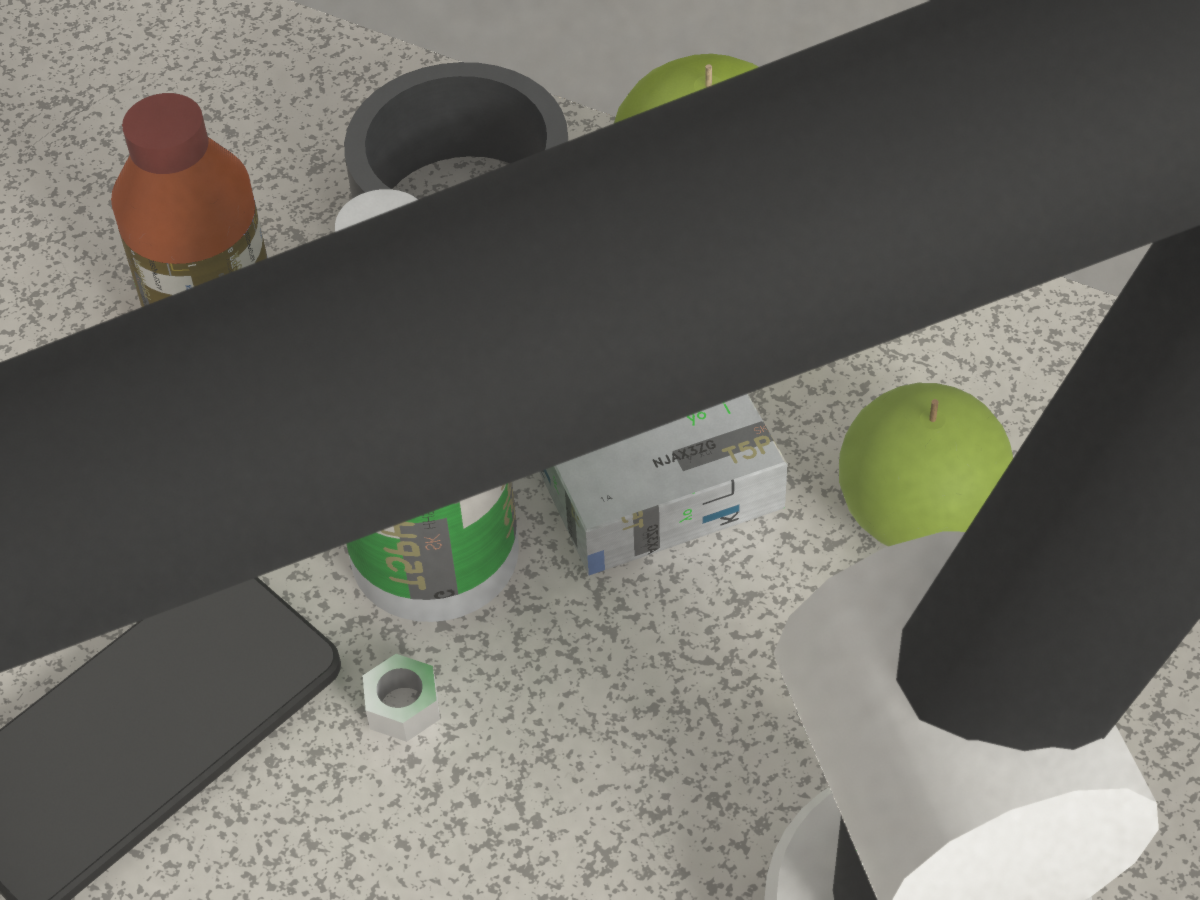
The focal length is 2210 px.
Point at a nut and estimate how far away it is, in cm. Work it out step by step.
Location: (395, 679)
Edges: (395, 654), (406, 741)
Apparent size = sqrt((406 - 395)^2 + (741 - 654)^2) = 88 px
True size ≈ 3.2 cm
Distance = focal length * true size / apparent size = 2210 * 3.2 / 88 = 80.4 cm
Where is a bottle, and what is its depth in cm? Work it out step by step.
Location: (181, 201)
Edges: (113, 210), (246, 171)
Apparent size = sqrt((246 - 113)^2 + (210 - 171)^2) = 139 px
True size ≈ 5.2 cm
Distance = focal length * true size / apparent size = 2210 * 5.2 / 139 = 82.7 cm
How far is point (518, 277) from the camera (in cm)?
43.2
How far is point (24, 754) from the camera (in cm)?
79.2
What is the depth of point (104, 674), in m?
0.812
